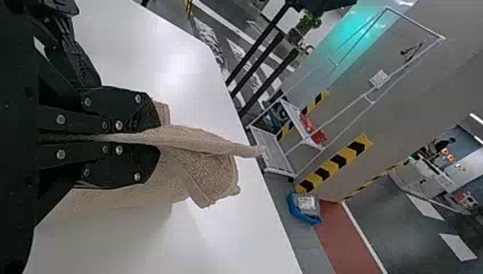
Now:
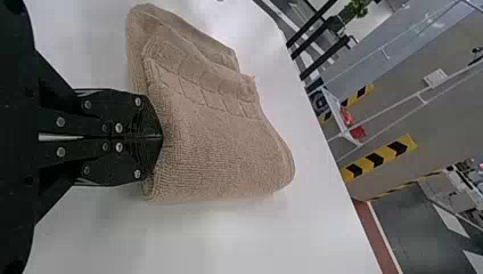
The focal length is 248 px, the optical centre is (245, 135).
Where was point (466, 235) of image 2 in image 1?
[441, 218]
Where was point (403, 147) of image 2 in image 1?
[361, 146]
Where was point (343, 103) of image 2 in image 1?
[303, 111]
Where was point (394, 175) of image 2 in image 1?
[360, 173]
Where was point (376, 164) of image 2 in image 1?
[340, 165]
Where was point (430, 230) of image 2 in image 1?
[406, 219]
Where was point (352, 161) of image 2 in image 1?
[319, 165]
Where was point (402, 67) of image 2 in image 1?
[350, 72]
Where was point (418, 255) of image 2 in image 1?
[397, 245]
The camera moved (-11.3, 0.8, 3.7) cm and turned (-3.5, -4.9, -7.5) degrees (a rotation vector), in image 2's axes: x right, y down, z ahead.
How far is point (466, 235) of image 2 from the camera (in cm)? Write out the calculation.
Match in image 1: (441, 218)
Lens distortion: small
Without the rotation = (441, 218) rotated by (3.5, 4.9, 7.5) degrees = (460, 234)
Shift in x = 460 - 466 = -6 px, too small to triangulate
Depth by eye ≈ 591.9 cm
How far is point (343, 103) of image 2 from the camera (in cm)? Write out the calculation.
Match in image 1: (303, 111)
Lens distortion: small
Without the rotation = (303, 111) rotated by (3.5, 4.9, 7.5) degrees = (330, 104)
Shift in x = 330 - 343 = -13 px
Pixels from centre = 330 - 245 = 85 px
Depth = (focal length · move right - pixels from centre · move ahead) / shift = (248 · (-11.3) - 85 · 3.7) / (-13) = (-2802.4 - 314.5) / (-13) = -3116.9 / (-13) = 239.8 cm
